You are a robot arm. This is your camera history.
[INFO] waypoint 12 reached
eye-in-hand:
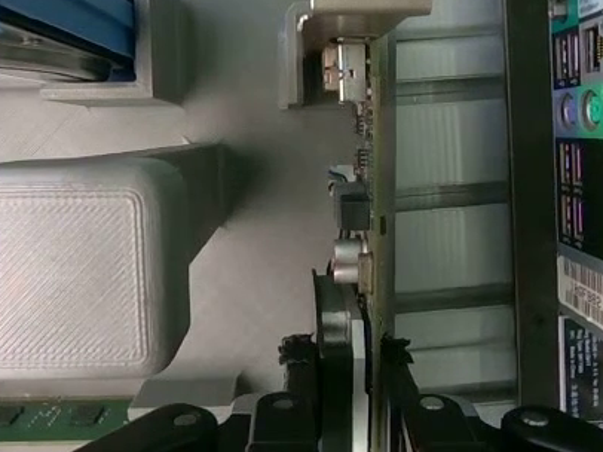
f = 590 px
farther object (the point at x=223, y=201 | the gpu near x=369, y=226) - the point at x=223, y=201
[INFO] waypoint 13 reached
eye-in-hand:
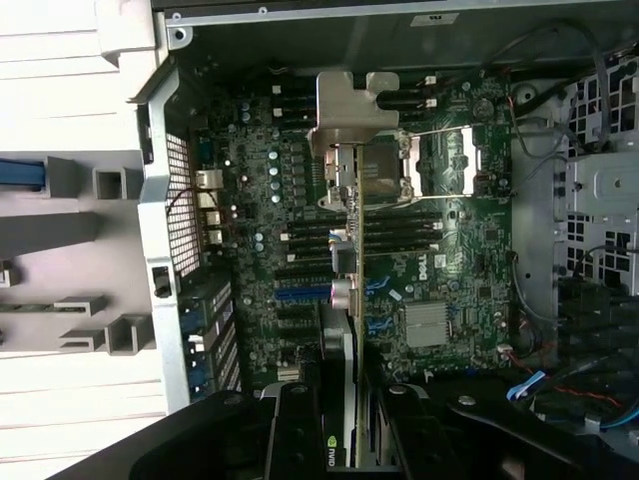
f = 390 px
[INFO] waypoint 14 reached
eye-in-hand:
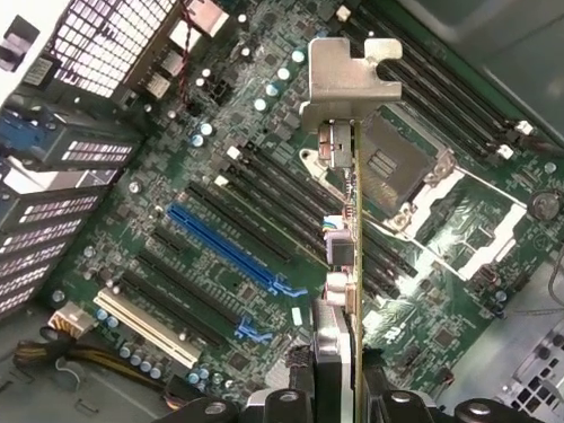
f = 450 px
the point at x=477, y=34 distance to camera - 272 mm
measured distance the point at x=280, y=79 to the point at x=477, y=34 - 129 mm
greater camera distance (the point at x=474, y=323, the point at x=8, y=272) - the point at x=474, y=323
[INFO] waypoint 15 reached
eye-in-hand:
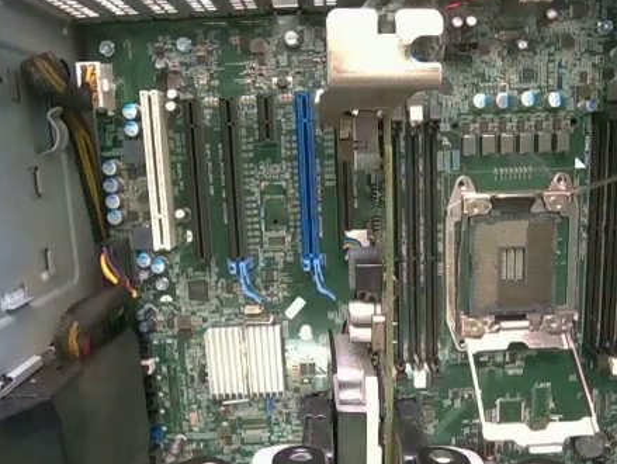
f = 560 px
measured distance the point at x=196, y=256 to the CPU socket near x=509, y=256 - 179 mm
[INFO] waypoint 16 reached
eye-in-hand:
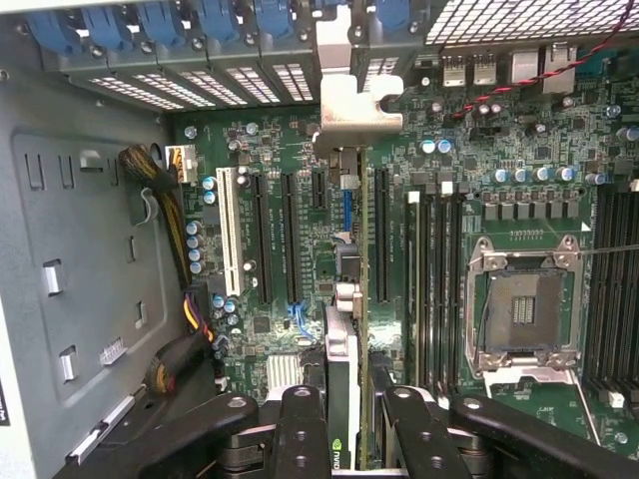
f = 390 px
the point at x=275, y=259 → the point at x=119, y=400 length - 124 mm
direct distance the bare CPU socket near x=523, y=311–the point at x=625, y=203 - 93 mm
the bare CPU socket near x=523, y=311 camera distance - 267 mm
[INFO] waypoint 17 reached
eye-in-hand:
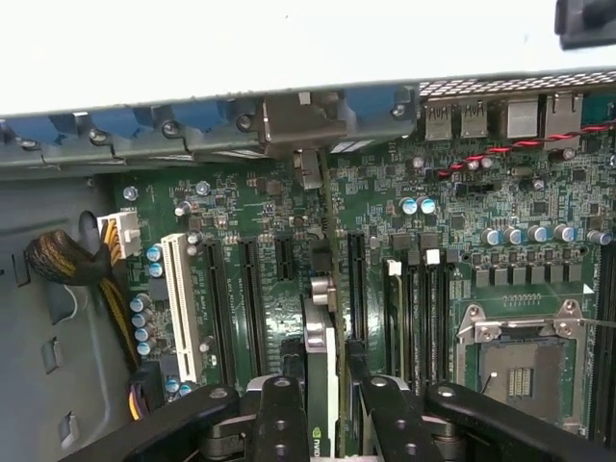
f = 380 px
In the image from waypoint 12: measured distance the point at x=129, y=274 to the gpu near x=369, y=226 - 79 mm
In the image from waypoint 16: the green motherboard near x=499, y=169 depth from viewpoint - 249 mm
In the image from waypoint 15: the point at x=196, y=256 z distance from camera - 315 mm
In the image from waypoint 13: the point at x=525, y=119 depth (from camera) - 395 mm
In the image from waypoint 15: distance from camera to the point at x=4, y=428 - 200 mm
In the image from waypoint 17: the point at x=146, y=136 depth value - 102 mm
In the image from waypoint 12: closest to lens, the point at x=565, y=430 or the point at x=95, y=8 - the point at x=565, y=430
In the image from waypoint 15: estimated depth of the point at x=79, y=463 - 231 mm
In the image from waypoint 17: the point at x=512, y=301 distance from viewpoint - 219 mm
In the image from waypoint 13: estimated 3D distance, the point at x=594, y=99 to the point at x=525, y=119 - 58 mm
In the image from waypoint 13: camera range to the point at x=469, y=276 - 401 mm
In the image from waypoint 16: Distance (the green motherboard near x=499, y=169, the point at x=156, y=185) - 206 mm
